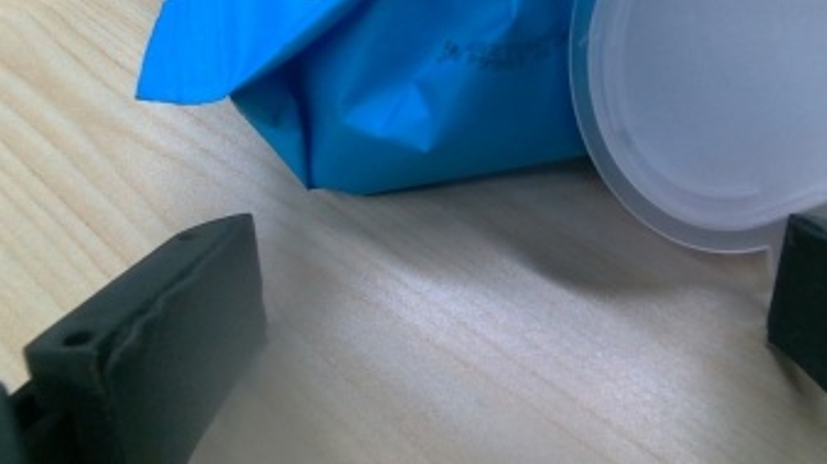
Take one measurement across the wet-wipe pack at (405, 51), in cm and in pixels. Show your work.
Actual size: about 7.4 cm
Endpoints: (148, 51), (565, 51)
Size in pixels = 565 - 148 = 417 px
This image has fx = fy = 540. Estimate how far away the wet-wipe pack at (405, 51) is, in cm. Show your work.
Distance from the camera = focal length * actual size / size in pixels = 540 * 7.4 / 417 = 9.6 cm
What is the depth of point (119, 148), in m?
0.119
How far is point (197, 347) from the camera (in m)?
0.068
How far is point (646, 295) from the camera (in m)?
0.100
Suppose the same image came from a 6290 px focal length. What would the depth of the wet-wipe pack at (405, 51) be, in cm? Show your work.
Distance from the camera = focal length * actual size / size in pixels = 6290 * 7.4 / 417 = 111.6 cm
